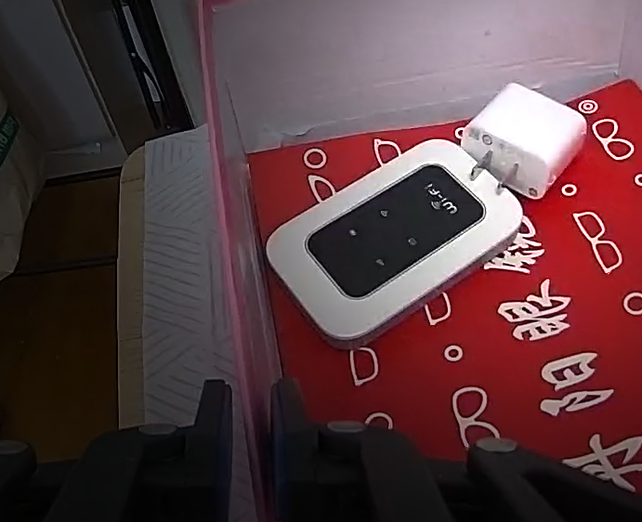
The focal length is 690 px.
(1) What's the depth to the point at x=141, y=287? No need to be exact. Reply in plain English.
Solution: The distance from the camera to the point at x=141, y=287 is 31 centimeters.
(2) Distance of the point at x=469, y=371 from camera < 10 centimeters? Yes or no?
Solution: No
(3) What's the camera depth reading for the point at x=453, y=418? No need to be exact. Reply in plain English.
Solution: The camera sees the point at x=453, y=418 at a depth of 24 centimeters.
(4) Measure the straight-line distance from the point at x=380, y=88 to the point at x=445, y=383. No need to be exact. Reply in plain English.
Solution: The real-world distance between the point at x=380, y=88 and the point at x=445, y=383 is approximately 14 centimeters.
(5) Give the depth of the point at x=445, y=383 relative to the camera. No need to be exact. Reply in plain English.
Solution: Along the camera's viewing axis, the point at x=445, y=383 is 25 centimeters out.
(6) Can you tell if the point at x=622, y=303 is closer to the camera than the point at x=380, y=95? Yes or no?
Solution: Yes
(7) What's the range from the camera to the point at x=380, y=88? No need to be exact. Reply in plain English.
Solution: The camera is separated from the point at x=380, y=88 by 31 centimeters.
